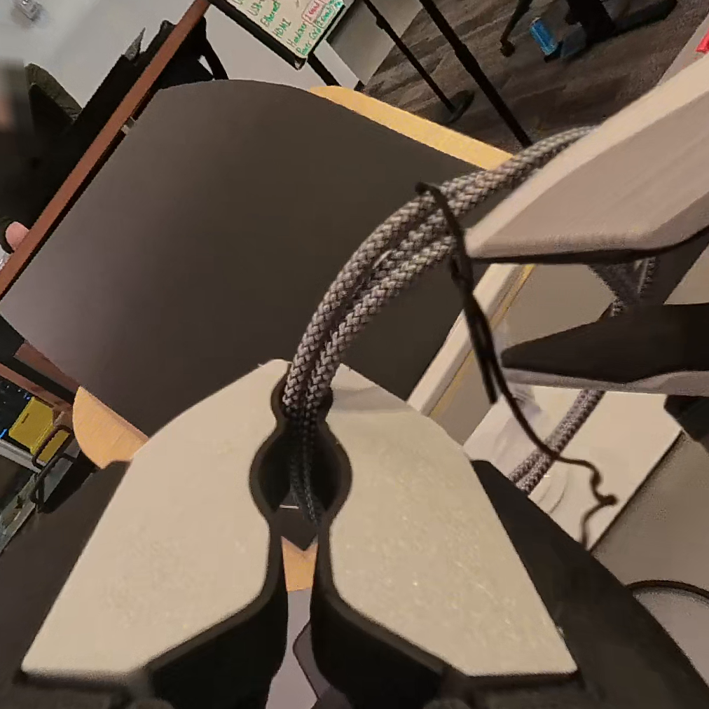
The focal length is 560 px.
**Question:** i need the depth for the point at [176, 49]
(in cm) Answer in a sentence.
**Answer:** In this image, the depth of the point at [176, 49] is roughly 142.4 centimetres.

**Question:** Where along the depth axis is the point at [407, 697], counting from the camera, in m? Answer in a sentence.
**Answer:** The distance from the camera to the point at [407, 697] is 0.063 metres.

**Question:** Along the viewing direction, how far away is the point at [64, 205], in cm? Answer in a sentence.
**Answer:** The point at [64, 205] lies at roughly 135.5 centimetres from the camera.

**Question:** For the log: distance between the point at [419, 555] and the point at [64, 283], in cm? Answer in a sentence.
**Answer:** Going straight from the point at [419, 555] to the point at [64, 283] covers 49.6 centimetres.

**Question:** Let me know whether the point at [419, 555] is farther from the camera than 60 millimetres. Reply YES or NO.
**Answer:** YES

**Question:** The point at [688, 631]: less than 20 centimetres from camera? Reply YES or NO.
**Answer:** NO

